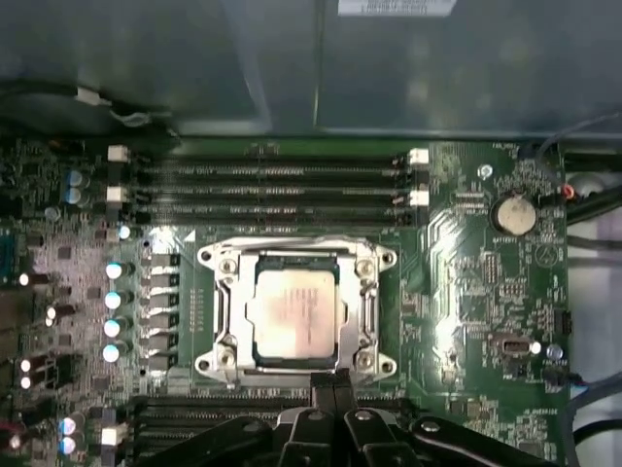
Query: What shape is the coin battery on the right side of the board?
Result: It is round and flat, like a disc.
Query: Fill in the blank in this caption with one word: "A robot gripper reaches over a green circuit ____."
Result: board
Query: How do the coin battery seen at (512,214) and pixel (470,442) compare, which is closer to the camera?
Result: pixel (470,442)
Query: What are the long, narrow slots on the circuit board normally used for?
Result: They are normally used to hold memory modules.
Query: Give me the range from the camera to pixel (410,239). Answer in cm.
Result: about 20.2 cm
